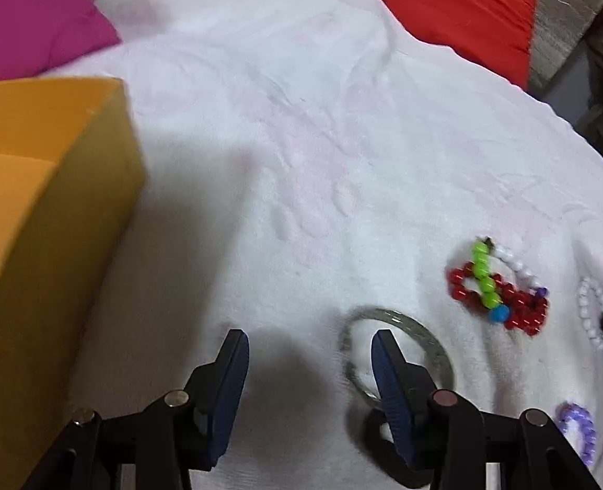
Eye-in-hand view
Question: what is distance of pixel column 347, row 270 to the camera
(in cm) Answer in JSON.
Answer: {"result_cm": 15.7}

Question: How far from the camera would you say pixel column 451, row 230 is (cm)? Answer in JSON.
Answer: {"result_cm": 18.4}

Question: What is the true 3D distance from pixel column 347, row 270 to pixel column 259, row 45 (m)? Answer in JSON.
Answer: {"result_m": 0.261}

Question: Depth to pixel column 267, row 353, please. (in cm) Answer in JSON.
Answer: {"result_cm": 12.5}

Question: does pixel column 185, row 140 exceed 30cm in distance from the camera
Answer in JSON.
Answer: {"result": false}

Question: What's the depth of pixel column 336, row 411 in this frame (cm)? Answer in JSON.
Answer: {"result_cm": 11.8}

